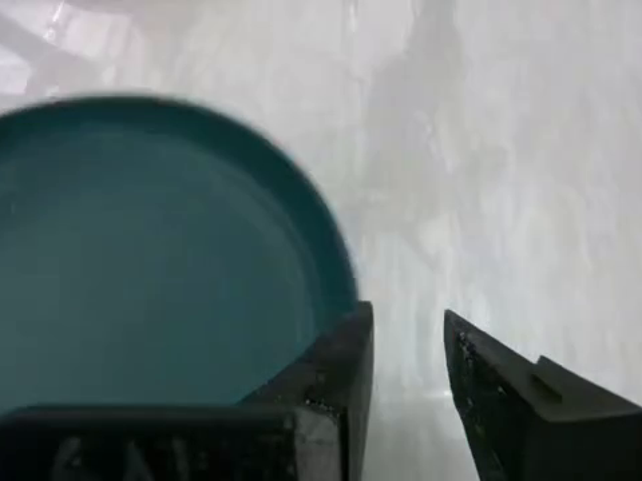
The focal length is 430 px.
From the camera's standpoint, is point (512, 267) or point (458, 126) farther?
point (458, 126)

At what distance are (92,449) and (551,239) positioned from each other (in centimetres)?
16.8

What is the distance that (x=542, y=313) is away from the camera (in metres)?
0.152

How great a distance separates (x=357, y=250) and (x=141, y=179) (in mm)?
93

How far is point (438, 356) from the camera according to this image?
0.151m

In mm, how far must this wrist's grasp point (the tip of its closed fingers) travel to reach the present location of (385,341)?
52

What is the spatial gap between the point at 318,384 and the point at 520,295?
117mm

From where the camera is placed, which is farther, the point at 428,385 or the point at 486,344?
the point at 428,385

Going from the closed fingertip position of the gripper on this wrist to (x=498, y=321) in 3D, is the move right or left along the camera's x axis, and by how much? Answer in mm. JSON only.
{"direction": "right", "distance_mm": 45}

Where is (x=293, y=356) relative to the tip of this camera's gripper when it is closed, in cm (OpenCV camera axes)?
(-2.9, 2.0, 3.9)

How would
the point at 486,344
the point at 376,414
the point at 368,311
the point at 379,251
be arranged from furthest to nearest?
the point at 379,251, the point at 376,414, the point at 368,311, the point at 486,344

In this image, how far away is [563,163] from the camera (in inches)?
6.97

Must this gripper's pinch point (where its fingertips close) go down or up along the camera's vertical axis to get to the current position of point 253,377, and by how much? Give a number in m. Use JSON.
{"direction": "down", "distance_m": 0.027}

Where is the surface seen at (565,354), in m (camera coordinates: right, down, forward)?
(0.086, 0.040, 0.144)

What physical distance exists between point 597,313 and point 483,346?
0.333ft

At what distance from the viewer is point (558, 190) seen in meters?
0.172

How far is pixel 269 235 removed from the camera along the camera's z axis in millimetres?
167

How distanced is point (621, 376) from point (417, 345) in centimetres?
7.0

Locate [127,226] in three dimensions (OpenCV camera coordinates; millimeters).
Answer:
(-76, -5, 177)

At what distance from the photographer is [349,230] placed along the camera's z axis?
0.177 meters

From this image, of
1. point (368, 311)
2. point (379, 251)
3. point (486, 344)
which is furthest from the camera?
point (379, 251)

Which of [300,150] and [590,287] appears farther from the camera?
[300,150]

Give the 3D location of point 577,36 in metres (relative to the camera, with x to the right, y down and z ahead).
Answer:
(0.129, -0.103, 0.206)

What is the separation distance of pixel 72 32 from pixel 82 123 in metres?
0.098

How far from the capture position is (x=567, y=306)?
151mm

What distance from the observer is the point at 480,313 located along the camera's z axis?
15.5cm

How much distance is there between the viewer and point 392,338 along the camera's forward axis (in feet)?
0.511
